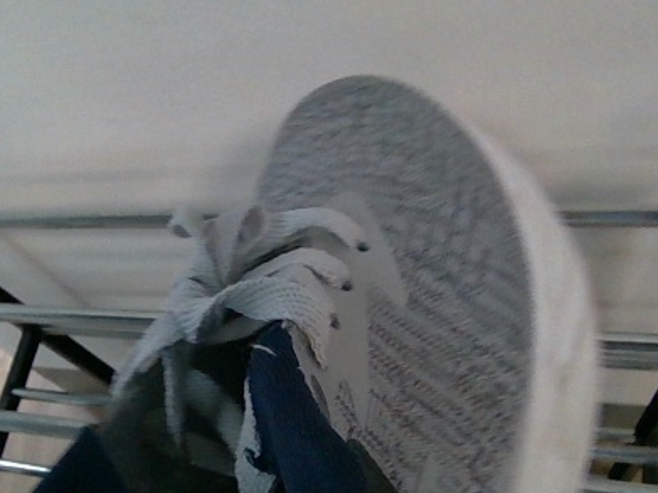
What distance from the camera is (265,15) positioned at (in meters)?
0.28

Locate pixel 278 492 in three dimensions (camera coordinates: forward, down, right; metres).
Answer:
(0.079, 0.030, -0.006)

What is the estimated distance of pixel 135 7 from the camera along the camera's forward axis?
282 millimetres

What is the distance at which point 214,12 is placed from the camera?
27.9cm

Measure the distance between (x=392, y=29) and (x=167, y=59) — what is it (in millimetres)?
101

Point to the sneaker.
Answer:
[441, 323]

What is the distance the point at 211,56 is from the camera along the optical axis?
0.974 feet

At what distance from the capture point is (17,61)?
12.41 inches

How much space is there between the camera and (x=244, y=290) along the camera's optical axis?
0.392ft

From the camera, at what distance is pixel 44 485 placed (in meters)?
0.12

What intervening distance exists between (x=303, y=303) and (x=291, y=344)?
0.045 ft

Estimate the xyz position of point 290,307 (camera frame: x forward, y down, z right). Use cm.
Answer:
(11.5, 1.1, -0.7)

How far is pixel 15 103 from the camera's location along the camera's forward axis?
33.9cm
